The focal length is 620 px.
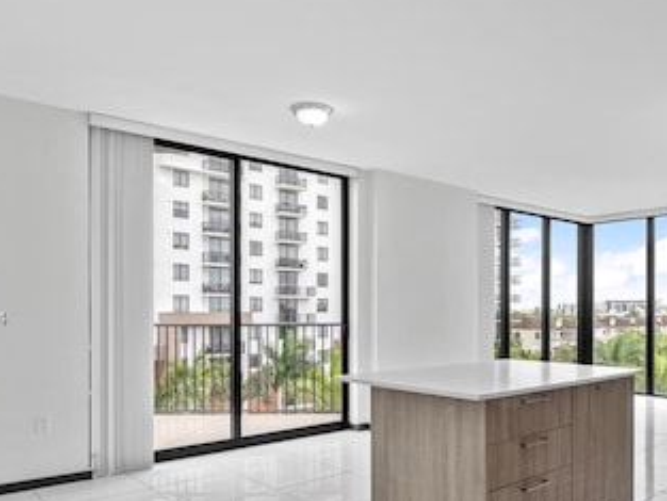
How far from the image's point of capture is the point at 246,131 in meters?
4.90

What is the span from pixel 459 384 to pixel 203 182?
3.54 metres

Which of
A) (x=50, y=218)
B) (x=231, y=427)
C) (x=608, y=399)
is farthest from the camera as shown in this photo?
(x=231, y=427)

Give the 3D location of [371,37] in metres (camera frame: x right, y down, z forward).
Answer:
(0.22, -1.05, 3.24)

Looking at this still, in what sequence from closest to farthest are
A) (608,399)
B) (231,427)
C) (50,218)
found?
(608,399), (50,218), (231,427)

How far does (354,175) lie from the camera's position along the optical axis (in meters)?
6.11

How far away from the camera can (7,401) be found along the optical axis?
418cm

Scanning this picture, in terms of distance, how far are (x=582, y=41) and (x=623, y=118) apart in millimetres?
1386

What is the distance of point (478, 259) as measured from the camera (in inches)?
283

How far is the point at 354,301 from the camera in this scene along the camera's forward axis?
607cm

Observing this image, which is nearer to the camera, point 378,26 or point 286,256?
point 378,26

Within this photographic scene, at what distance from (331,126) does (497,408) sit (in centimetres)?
294

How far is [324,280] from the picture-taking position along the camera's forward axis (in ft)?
20.1

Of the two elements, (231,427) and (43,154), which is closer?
(43,154)

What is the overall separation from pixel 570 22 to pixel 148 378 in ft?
12.0

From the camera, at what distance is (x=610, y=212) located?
315 inches

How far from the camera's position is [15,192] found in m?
4.36

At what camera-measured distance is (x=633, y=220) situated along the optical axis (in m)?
8.04

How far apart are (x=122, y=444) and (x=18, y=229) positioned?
1.62 meters

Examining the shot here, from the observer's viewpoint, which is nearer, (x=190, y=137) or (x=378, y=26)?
(x=378, y=26)

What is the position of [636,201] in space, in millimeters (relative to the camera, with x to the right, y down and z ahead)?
(3686, -594, 7163)

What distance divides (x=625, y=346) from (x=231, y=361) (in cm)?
559

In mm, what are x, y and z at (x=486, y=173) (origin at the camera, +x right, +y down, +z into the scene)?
(1559, -752, 6131)
